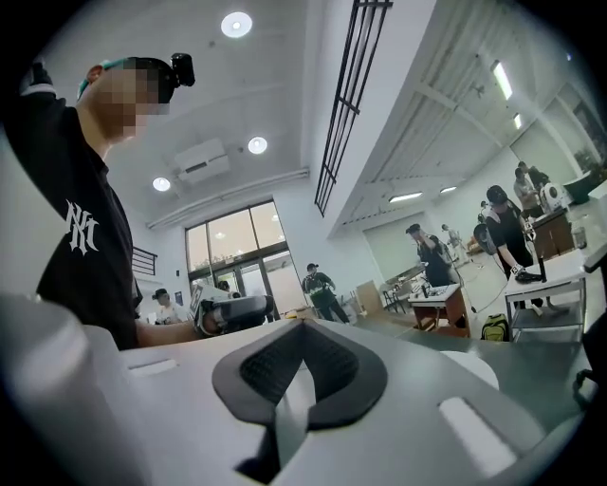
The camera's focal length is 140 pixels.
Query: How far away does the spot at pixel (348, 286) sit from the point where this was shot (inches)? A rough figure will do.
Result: 155 in
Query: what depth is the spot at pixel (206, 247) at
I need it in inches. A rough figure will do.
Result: 170 in
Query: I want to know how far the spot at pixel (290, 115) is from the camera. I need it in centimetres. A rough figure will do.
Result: 317 cm
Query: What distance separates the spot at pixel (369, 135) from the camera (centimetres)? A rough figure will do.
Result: 136 cm
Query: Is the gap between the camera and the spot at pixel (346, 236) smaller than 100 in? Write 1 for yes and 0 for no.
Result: 0
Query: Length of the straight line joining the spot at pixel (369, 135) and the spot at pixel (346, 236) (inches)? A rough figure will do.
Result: 128 in
